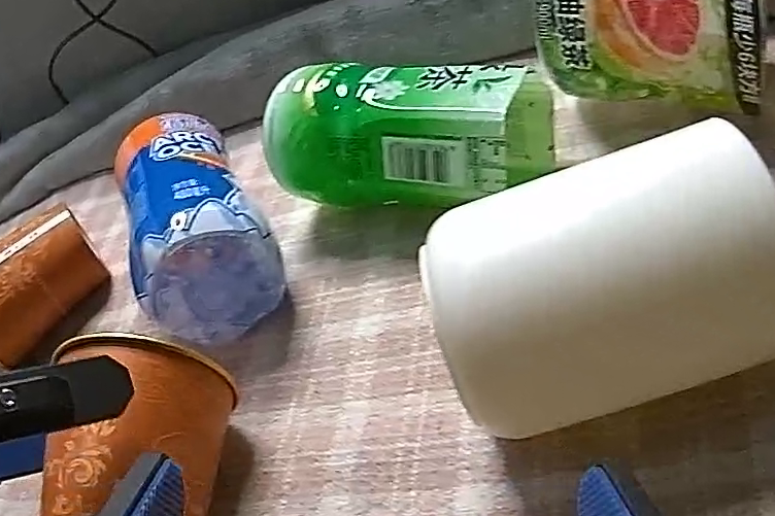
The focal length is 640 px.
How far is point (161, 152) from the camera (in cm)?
28.7
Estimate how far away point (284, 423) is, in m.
0.239
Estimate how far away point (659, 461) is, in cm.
17.0
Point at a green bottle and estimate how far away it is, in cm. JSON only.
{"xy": [351, 134], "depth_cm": 25.0}
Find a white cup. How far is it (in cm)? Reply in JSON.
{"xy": [638, 274], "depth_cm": 14.3}
